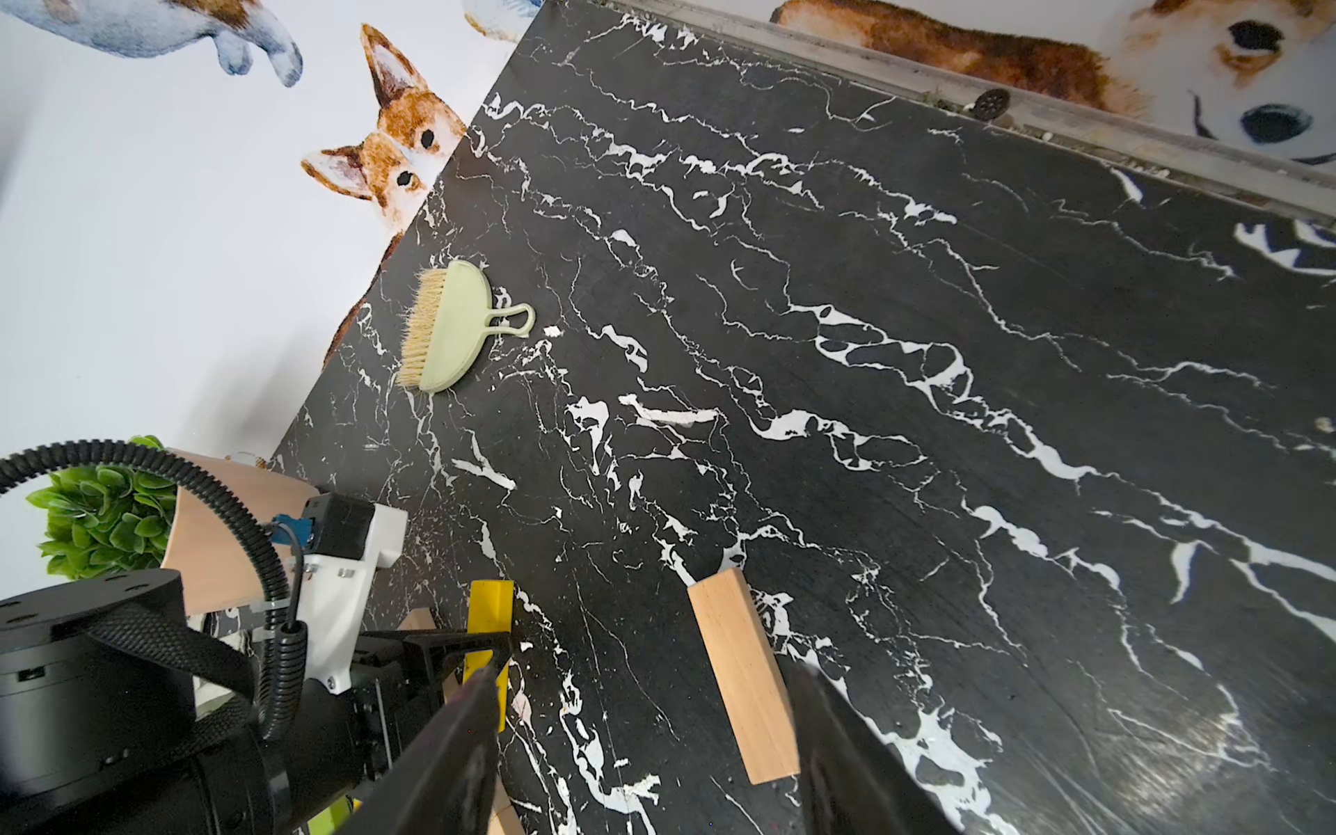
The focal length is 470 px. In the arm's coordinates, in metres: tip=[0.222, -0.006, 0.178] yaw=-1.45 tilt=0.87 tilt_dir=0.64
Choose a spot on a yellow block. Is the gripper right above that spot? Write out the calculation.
Yellow block: at (494, 593)
Where the gripper would land: (823, 612)
Gap right in the image ≈ -0.203 m
Gap up in the image ≈ 0.003 m
Image right, in the arm's axes = (cos(yaw), sin(yaw)) = (cos(-1.45), sin(-1.45)) = (0.121, -0.993)
Image up, in the arm's axes = (-sin(yaw), cos(yaw)) = (0.993, 0.121)
Move = gap right · image right + gap up · image up = -0.203 · (0.121, -0.993) + 0.003 · (0.993, 0.121) = (-0.022, 0.202) m
New position = tip + move = (0.222, -0.006) + (-0.022, 0.202) = (0.200, 0.196) m
Distance to move = √((-0.022)² + 0.202²) = 0.203 m
Lined up (within 0.02 m)? 0.203 ≥ 0.02, so no
